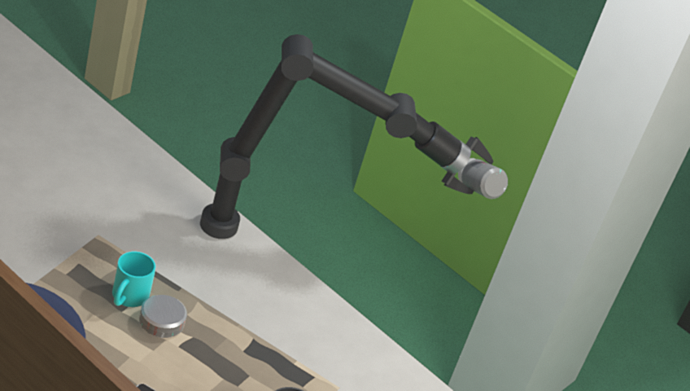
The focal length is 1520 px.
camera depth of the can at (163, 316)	2.79 m
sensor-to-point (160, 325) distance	2.78 m
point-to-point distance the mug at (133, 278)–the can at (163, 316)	0.09 m
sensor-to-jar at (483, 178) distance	2.95 m
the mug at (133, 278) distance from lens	2.79 m
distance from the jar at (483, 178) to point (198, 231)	0.58 m
